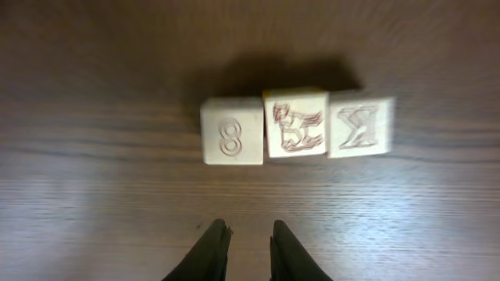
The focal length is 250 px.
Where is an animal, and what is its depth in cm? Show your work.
Pixel: (294, 121)
Edges: (298, 112), (298, 150)
Size in the image = 150 − 112 = 38 px
Real size ≈ 1.9 cm
Depth = focal length × real size / size in the image = 250 × 1.9 / 38 = 12.5 cm
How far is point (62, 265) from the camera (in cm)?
19.5
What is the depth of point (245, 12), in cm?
13.7
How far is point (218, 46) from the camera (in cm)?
14.3
